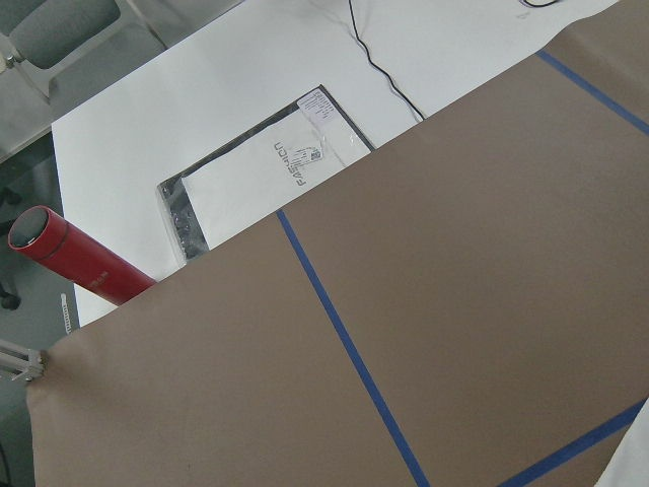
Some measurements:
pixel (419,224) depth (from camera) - 55.0 cm.
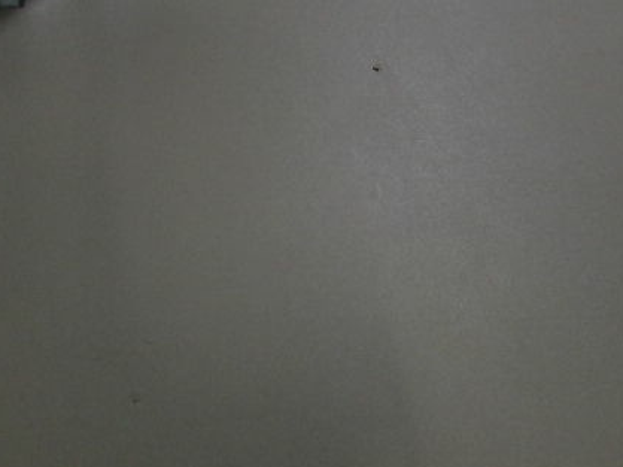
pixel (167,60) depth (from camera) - 32.0 cm.
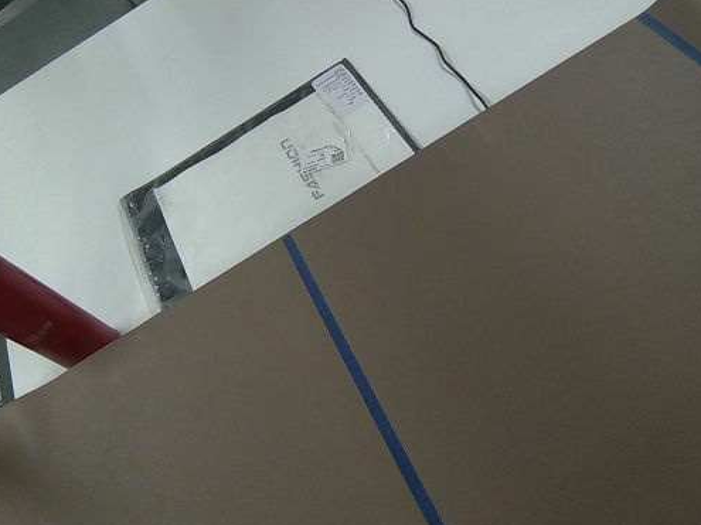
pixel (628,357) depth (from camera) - 47.8 cm.
